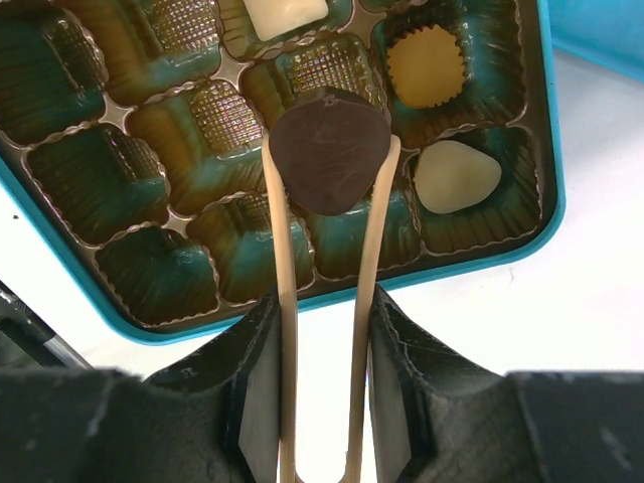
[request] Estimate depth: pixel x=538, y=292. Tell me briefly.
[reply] The camera is 22.8 cm from pixel x=538, y=292.
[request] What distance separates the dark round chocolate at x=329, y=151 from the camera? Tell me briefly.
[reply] Roughly 11.2 cm from the viewpoint.
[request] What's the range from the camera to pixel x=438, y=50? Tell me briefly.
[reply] Maybe 14.7 cm.
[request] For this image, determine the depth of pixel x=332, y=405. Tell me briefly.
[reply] Roughly 28.4 cm.
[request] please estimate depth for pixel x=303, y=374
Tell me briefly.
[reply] That's 27.0 cm.
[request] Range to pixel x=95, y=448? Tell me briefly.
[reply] 3.1 cm, roughly.
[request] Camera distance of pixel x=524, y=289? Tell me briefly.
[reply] 22.8 cm from the camera.
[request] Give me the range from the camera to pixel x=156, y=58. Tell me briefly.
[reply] Maybe 15.8 cm.
